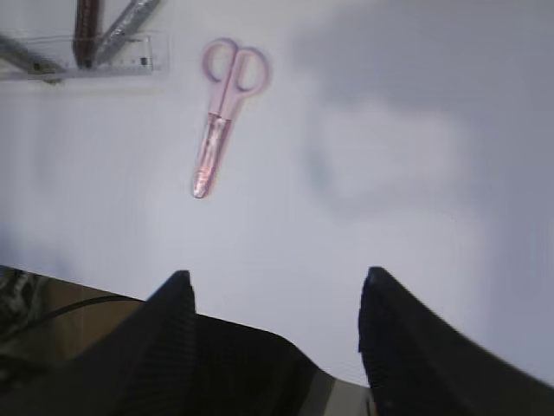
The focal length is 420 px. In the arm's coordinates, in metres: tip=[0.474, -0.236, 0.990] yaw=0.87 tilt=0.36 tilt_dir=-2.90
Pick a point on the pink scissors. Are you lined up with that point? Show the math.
Pink scissors: at (228, 93)
Going straight down, the gripper lands at: (349, 170)
Offset right in the image ≈ -0.093 m
Offset up in the image ≈ 0.053 m
Image right, in the arm's axes = (cos(yaw), sin(yaw)) = (cos(0.87), sin(0.87)) = (0.645, 0.764)
Image up, in the arm's axes = (-sin(yaw), cos(yaw)) = (-0.764, 0.645)
Move = offset right * image right + offset up * image up = -0.093 * (0.645, 0.764) + 0.053 * (-0.764, 0.645) = (-0.100, -0.037) m
Target = tip + move = (0.474, -0.236) + (-0.100, -0.037) = (0.374, -0.273) m
Distance to move = sqrt((-0.100)^2 + (-0.037)^2) = 0.107 m
Lined up (within 0.02 m)? 0.107 >= 0.02, so no
